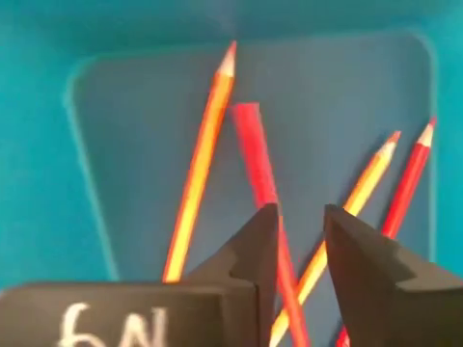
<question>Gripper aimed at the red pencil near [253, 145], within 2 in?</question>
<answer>yep</answer>
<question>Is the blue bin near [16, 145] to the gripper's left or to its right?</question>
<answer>Pretty sure it's left.</answer>
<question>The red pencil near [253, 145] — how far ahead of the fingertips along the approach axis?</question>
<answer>Approx. 4.2 cm.</answer>
